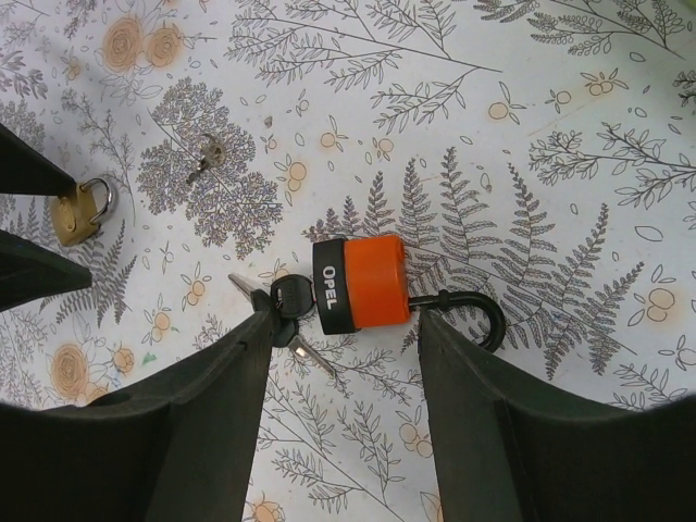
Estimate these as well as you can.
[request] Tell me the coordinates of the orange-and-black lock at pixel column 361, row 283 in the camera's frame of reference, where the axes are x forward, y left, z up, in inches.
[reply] [7.8, -0.2, -0.3]
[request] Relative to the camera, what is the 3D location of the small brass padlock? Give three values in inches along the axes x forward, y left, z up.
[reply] [11.6, 7.5, 1.3]
